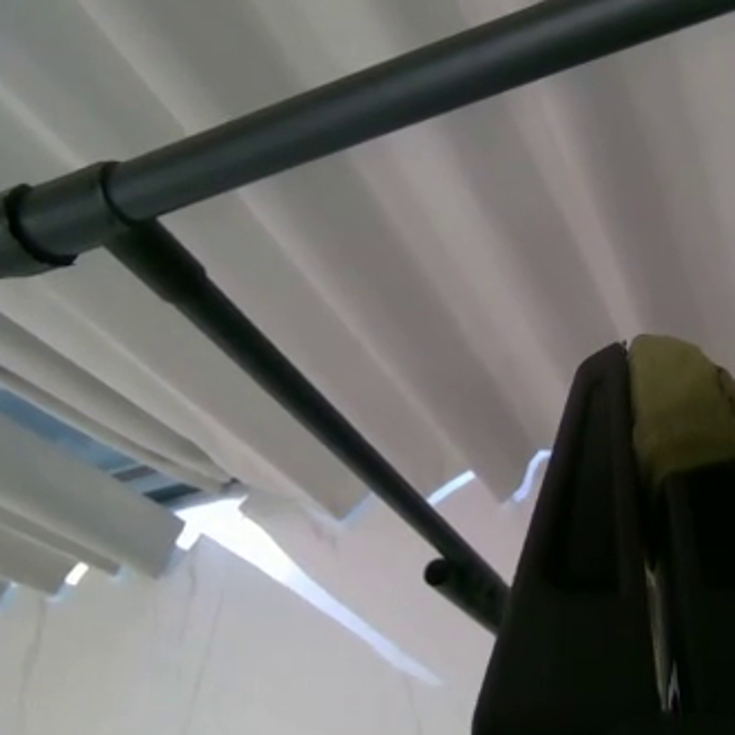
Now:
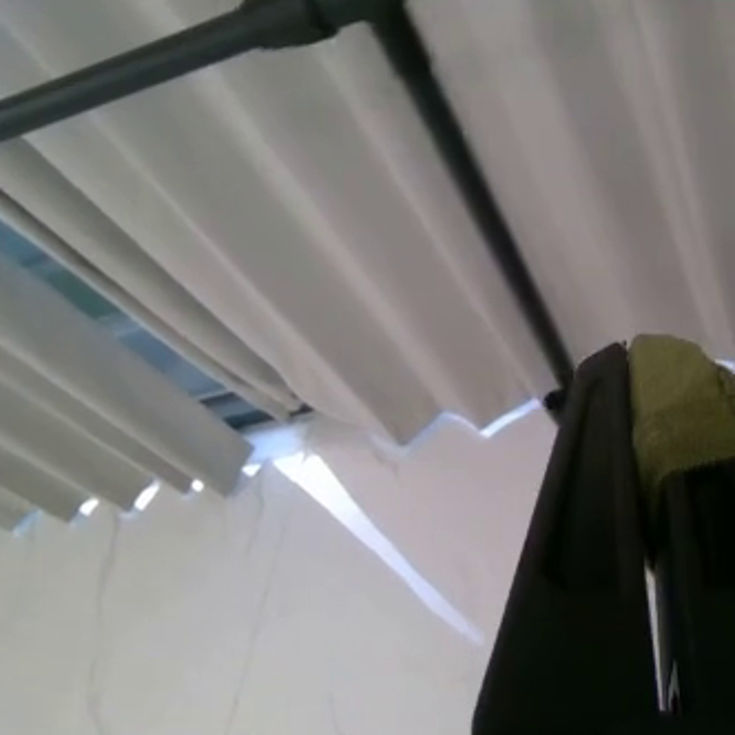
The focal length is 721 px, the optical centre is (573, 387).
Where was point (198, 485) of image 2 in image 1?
[125, 569]
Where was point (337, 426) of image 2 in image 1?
[271, 498]
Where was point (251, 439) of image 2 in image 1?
[180, 512]
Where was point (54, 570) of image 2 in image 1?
out of view
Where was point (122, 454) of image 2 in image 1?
[41, 542]
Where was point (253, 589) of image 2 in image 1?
[183, 682]
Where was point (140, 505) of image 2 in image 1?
[67, 587]
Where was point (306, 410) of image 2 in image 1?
[238, 483]
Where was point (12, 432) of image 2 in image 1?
out of view
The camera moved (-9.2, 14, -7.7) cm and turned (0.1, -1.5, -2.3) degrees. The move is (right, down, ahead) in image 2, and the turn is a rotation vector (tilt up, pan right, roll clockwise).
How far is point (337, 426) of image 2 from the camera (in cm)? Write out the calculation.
Same point in image 1: (271, 498)
Lens distortion: small
Without the rotation = (271, 498) rotated by (-0.1, 1.5, 2.3) degrees = (289, 486)
Shift in y = 486 - 426 = 60 px
Pixels from centre = 486 - 387 = 99 px
Depth = (focal length × move down - pixels from centre × move ahead) / shift = (721 × 14 - 99 × (-7.7)) / 60 = (10094 - (-762.3)) / 60 = 10856.3 / 60 = 180.9 cm
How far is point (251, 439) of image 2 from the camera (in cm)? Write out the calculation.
Same point in image 1: (180, 512)
Lens distortion: small
Without the rotation = (180, 512) rotated by (-0.1, 1.5, 2.3) degrees = (199, 496)
Shift in y = 496 - 439 = 57 px
Pixels from centre = 496 - 387 = 109 px
Depth = (focal length × move down - pixels from centre × move ahead) / shift = (721 × 14 - 109 × (-7.7)) / 57 = (10094 - (-839.3)) / 57 = 10933.3 / 57 = 191.8 cm
